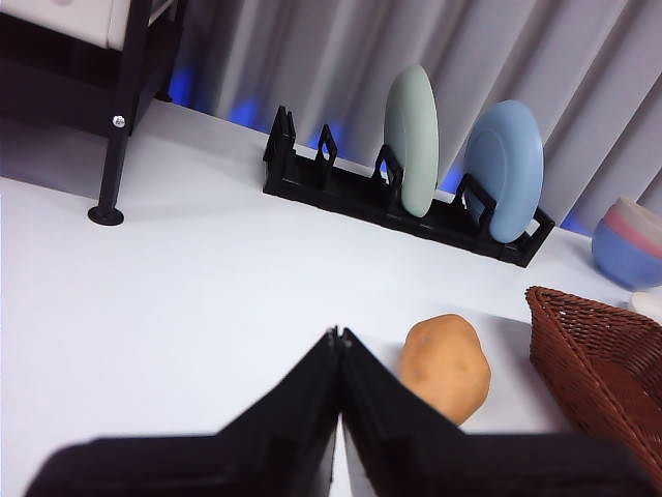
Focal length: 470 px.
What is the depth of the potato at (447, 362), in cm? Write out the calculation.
Real size ≈ 6.8 cm
Opposite edges: (408, 333), (487, 392)
Apparent size = sqrt((487 - 408)^2 + (392 - 333)^2) = 99 px
Depth = focal length * real size / apparent size = 470 * 6.8 / 99 = 32.3 cm
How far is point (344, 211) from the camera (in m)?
0.603
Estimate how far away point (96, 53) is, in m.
0.364
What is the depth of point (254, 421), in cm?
8.1
